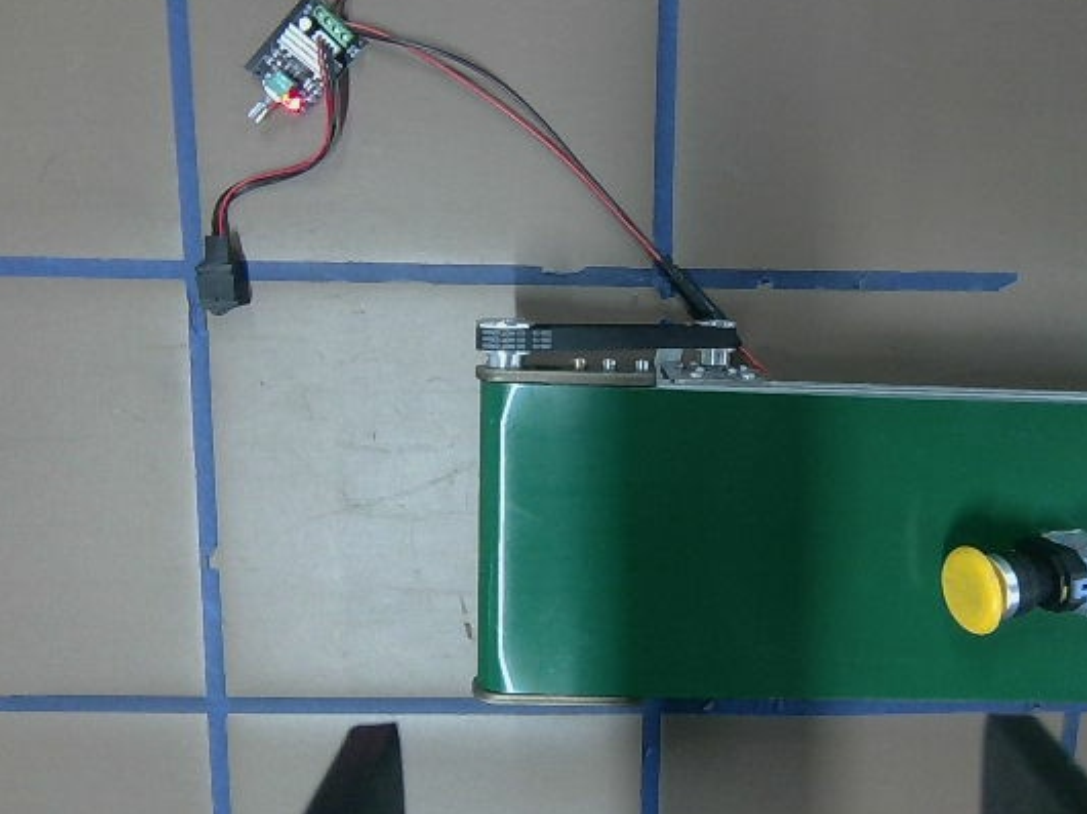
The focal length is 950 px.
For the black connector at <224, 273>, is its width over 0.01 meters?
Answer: Yes
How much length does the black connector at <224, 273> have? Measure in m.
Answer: 0.038
